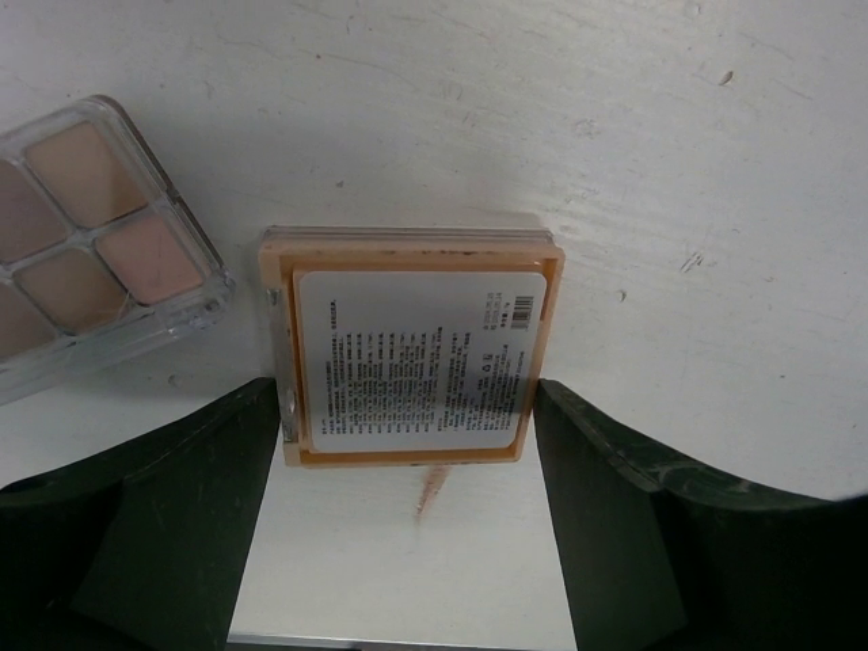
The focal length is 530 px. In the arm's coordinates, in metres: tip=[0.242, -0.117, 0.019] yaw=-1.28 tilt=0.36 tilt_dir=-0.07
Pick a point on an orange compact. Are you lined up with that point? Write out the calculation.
Orange compact: pixel (410, 356)
Where the gripper would land: (404, 390)
Gap right in the picture ≈ 0.001 m
Gap up in the picture ≈ 0.016 m
Picture right, in the arm's axes = (cos(yaw), sin(yaw)) = (cos(-1.28), sin(-1.28)) = (0.287, -0.958)
Picture up, in the arm's axes = (-sin(yaw), cos(yaw)) = (0.958, 0.287)
Move = gap right × picture right + gap up × picture up = 0.001 × (0.287, -0.958) + 0.016 × (0.958, 0.287) = (0.016, 0.004) m
Goal = tip + move = (0.242, -0.117) + (0.016, 0.004) = (0.258, -0.113) m
Distance to move = √(0.016² + 0.004²) = 0.016 m
Lined up (within 0.02 m)? 0.016 < 0.02, so yes
